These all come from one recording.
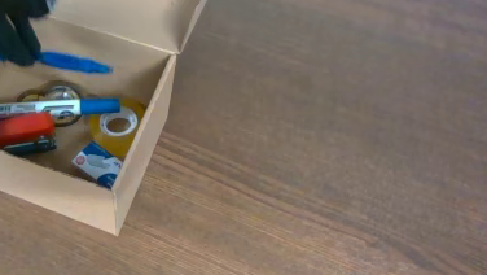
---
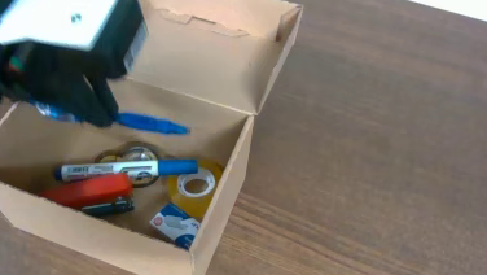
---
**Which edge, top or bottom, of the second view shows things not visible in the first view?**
top

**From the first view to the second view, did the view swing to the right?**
no

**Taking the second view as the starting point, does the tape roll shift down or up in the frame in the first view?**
up

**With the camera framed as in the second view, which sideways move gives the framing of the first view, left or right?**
right

